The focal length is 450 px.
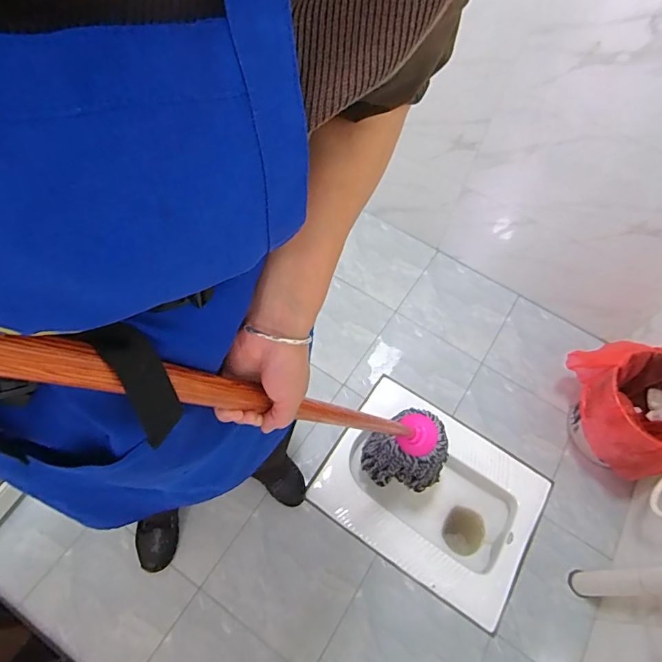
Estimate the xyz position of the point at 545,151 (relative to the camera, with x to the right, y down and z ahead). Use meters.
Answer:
(0.530, -0.445, 1.119)

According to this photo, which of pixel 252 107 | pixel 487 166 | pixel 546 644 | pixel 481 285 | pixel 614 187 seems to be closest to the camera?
pixel 252 107

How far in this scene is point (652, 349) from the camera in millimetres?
1033

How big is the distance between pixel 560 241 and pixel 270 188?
49.28 inches

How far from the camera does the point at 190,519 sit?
1013 mm

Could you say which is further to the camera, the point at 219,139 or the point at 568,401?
the point at 568,401

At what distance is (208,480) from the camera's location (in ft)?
1.728

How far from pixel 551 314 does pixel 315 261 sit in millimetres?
1229

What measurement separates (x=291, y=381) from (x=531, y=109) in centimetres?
99.3

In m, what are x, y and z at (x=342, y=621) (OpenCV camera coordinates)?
(0.024, 0.601, 0.937)

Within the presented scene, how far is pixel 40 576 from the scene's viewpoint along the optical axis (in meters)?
0.930

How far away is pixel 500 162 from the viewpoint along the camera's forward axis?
3.862ft

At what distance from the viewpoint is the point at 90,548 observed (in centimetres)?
96.8

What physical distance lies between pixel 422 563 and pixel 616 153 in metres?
1.030

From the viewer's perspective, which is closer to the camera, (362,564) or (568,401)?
(362,564)

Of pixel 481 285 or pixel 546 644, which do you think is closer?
pixel 546 644

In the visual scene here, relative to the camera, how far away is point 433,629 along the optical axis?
93.3cm

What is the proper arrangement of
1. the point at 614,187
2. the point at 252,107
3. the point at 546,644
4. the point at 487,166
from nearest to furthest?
the point at 252,107, the point at 546,644, the point at 614,187, the point at 487,166

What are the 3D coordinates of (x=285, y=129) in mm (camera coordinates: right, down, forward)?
(-16, -71, 159)

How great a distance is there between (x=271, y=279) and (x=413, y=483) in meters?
0.812

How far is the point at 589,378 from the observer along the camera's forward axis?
1094 millimetres

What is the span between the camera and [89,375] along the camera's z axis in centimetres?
23.6

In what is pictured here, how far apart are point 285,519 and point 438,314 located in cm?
70.7
